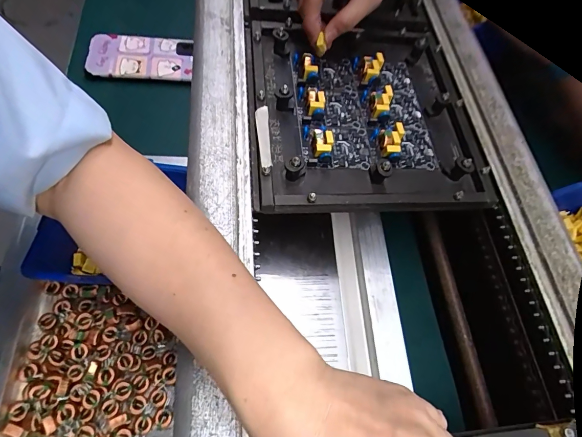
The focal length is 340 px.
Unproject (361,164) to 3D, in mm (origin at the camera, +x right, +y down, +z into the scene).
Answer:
(64, -49, 309)

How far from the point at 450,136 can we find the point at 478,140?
0.027 meters

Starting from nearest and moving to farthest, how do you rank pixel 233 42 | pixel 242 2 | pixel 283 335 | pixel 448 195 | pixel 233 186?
pixel 283 335, pixel 233 186, pixel 448 195, pixel 233 42, pixel 242 2

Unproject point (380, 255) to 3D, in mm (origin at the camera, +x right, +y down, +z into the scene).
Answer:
(97, 40, 369)

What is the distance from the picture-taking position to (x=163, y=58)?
0.458 metres

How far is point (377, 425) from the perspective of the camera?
15.2 cm

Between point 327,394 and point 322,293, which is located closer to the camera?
point 327,394

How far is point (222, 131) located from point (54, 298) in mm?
220

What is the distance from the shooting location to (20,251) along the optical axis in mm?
325

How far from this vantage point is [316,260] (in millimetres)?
373

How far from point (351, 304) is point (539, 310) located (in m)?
0.155

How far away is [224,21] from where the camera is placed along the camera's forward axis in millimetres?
344

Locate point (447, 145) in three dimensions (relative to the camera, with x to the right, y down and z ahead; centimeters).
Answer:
(15.2, -7.1, 33.3)

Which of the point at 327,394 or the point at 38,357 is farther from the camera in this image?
the point at 38,357

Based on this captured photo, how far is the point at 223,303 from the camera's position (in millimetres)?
176

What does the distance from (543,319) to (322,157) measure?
218 millimetres

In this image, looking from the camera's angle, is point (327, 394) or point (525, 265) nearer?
point (327, 394)

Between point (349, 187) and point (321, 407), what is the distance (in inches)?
6.98

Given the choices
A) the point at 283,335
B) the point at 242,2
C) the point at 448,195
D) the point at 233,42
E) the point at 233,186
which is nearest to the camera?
the point at 283,335

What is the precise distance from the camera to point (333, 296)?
14.11 inches

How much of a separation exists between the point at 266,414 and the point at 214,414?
0.062m

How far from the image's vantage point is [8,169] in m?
0.179

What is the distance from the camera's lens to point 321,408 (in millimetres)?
156
